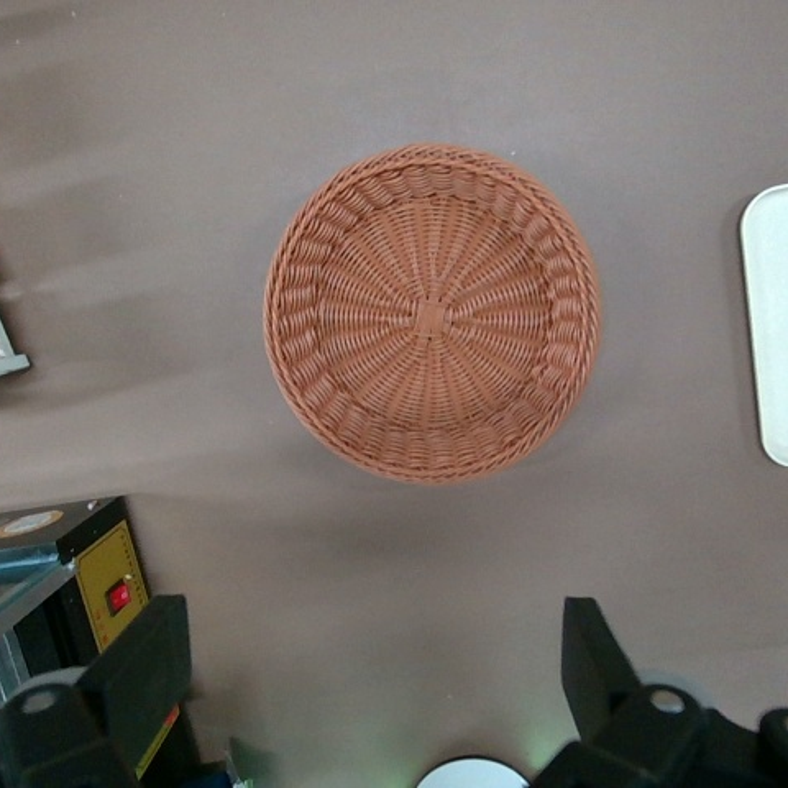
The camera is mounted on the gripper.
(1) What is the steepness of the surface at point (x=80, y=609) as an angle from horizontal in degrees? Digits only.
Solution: 82
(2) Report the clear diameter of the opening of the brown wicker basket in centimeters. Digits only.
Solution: 27.6
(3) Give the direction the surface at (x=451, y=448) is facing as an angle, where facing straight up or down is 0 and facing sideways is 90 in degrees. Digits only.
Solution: 49
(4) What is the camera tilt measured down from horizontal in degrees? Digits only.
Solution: 77
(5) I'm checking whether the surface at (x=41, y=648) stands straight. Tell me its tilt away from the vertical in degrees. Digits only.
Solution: 83
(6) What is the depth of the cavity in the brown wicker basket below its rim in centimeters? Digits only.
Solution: 4.5
